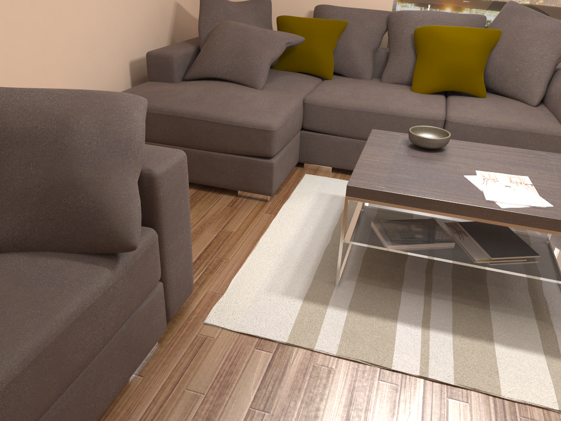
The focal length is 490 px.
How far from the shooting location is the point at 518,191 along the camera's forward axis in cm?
216

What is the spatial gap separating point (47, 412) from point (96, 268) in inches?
16.7

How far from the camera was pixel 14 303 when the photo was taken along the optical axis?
4.44ft

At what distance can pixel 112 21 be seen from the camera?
3604 mm

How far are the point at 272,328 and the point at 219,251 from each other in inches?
26.8

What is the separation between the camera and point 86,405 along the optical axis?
1.54m

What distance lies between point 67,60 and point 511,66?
311 centimetres

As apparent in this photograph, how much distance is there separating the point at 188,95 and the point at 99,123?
1707mm

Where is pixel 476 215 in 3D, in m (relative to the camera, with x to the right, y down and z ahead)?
(0.82, 0.02, 2.04)

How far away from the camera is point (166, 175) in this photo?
1.79m

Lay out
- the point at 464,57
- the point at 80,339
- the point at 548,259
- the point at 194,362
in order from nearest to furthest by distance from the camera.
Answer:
the point at 80,339, the point at 194,362, the point at 548,259, the point at 464,57

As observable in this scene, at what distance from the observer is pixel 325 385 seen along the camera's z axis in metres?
1.87

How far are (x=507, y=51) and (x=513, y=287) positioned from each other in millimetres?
1969

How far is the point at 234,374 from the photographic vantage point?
1896 millimetres

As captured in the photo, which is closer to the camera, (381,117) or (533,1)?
(381,117)

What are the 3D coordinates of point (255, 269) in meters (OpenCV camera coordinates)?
(-0.13, 0.31, 2.51)

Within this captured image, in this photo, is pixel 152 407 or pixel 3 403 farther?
pixel 152 407

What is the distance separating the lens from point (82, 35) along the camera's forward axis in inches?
131

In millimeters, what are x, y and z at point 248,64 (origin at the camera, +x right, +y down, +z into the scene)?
(-229, -1059, 3537)

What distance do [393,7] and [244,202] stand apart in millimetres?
2494

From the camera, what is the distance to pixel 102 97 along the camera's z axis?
1.74m

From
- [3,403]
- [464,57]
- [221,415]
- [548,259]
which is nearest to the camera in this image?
[3,403]

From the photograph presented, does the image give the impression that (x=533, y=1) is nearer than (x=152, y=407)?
No
